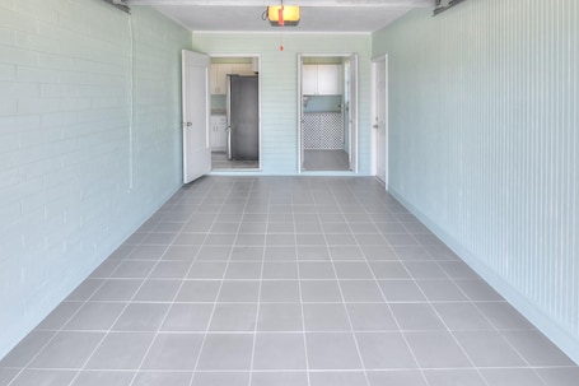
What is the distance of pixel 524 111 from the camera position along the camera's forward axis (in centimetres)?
308

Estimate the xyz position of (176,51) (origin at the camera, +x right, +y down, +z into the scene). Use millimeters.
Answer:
(-1585, -1975, 6969)

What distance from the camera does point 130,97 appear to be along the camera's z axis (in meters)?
4.89

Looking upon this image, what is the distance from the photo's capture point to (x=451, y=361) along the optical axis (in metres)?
2.61

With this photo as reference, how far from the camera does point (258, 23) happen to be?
7.10 m

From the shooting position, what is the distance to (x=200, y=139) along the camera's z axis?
26.4 feet

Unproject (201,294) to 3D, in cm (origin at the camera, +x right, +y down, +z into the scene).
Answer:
(-60, 69, 346)

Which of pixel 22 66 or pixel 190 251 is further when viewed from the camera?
pixel 190 251

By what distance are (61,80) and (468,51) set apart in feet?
9.96

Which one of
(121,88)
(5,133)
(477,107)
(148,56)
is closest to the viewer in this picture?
(5,133)

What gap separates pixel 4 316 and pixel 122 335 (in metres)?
0.61

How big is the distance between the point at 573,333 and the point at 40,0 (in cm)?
351

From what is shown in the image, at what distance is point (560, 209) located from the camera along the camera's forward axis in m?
2.72

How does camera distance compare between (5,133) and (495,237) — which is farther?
(495,237)

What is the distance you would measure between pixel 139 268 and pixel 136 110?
74.5 inches

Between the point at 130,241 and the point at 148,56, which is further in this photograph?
the point at 148,56

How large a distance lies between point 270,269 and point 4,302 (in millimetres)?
1897

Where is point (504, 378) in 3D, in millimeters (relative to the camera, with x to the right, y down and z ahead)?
(1018, 878, 2453)

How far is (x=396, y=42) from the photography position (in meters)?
6.52

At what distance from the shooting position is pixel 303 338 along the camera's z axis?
2849mm

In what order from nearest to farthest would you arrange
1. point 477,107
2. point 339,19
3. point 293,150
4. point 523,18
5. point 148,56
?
point 523,18, point 477,107, point 148,56, point 339,19, point 293,150

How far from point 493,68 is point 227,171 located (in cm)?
579

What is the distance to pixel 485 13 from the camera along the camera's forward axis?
367 centimetres
